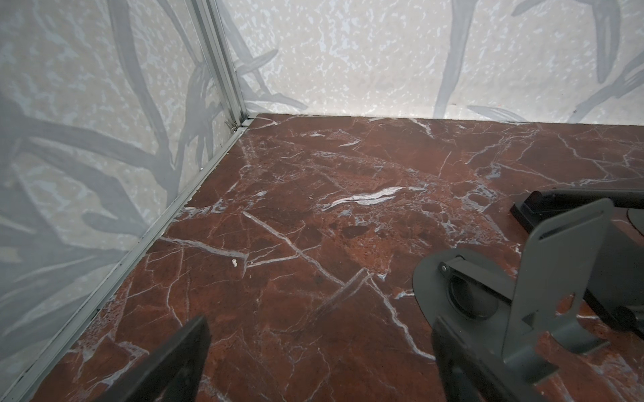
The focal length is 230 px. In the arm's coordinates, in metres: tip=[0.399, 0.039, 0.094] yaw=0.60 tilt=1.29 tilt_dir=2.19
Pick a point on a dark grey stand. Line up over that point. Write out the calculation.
Dark grey stand: at (556, 279)
Where the gripper would land: (329, 381)
Offset right in the image ≈ 0.125 m
Offset up in the image ≈ 0.025 m
Image right, in the arm's axes = (cos(yaw), sin(yaw)) = (cos(0.60), sin(0.60)) = (0.825, 0.565)
Image up, in the arm's axes = (-sin(yaw), cos(yaw)) = (-0.565, 0.825)
Move = offset right * image right + offset up * image up = 0.125 * (0.825, 0.565) + 0.025 * (-0.565, 0.825) = (0.089, 0.091) m
Goal = tip + move = (0.399, 0.039) + (0.089, 0.091) = (0.488, 0.130) m
Distance to move = sqrt(0.089^2 + 0.091^2) = 0.127 m
Lined up already (within 0.02 m)? 0.127 >= 0.02, so no
